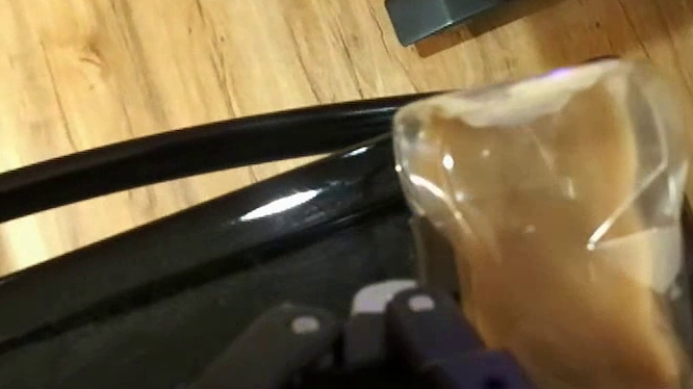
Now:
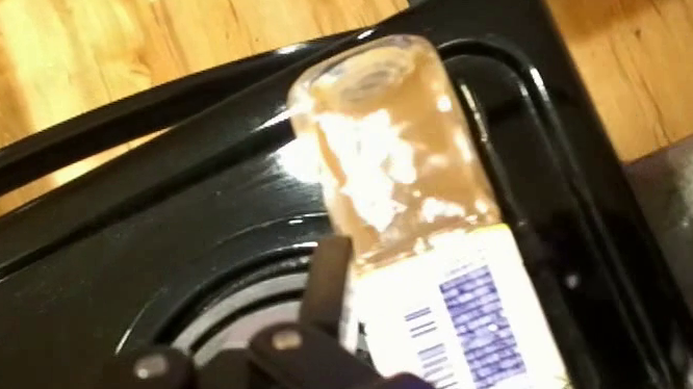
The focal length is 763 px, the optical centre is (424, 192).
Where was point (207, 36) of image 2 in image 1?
[167, 29]
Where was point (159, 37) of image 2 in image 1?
[115, 26]
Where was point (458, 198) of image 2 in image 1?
hidden
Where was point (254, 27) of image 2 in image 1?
[220, 24]
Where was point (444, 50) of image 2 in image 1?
hidden
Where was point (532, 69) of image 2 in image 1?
hidden
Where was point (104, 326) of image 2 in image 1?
out of view
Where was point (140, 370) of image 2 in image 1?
on the gripper
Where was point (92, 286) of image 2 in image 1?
out of view
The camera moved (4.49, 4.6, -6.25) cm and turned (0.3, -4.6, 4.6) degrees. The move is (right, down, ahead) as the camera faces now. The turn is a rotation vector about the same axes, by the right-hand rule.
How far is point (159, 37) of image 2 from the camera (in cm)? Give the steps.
Same point in image 1: (115, 26)
Lens distortion: small
Without the rotation = (115, 26) rotated by (-0.3, 4.6, -4.6) degrees = (173, 57)
Parallax in y = 57 - 37 = 20 px
Pixels from centre = 57 - 192 = -135 px
Depth = (focal length × move down - pixels from centre × move ahead) / parallax = (763 × 4.6 - (-135) × (-6.25)) / 20 = (3509.8 - 843.75) / 20 = 2666.05 / 20 = 133.3 cm
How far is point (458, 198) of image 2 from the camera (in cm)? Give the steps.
Same point in image 1: hidden, so can't triangulate
Depth ≈ 25.9 cm
